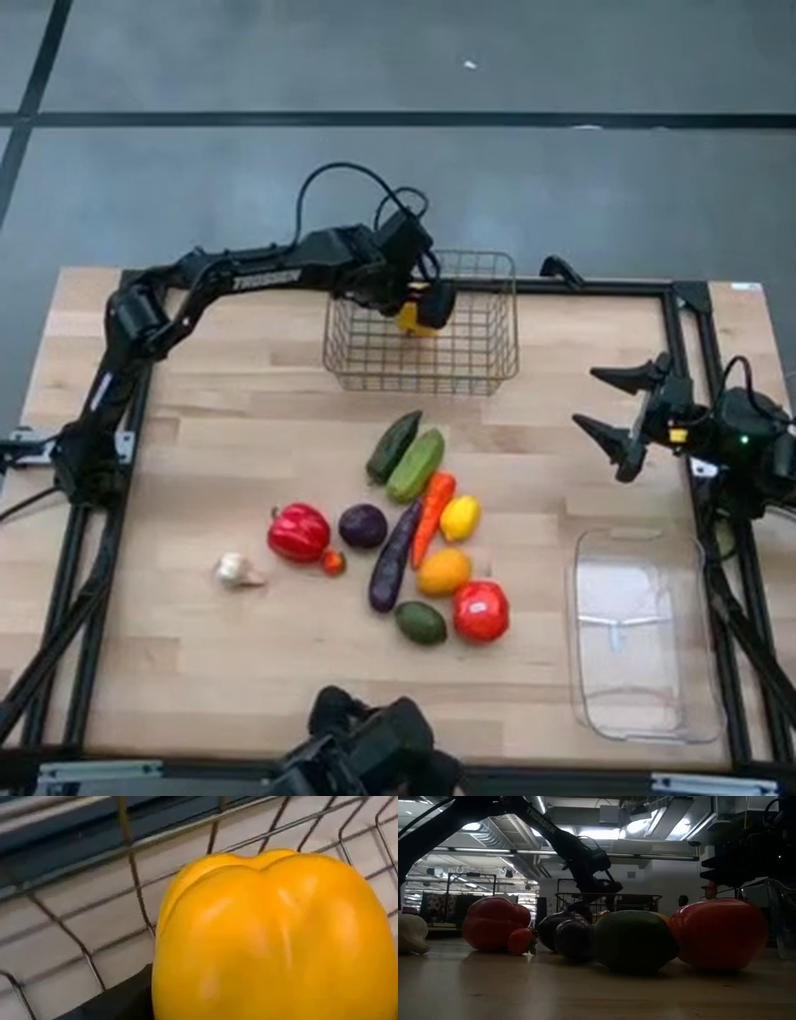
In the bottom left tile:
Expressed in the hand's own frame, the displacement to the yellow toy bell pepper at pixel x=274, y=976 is 0cm to the left, 1cm up and 2cm back.
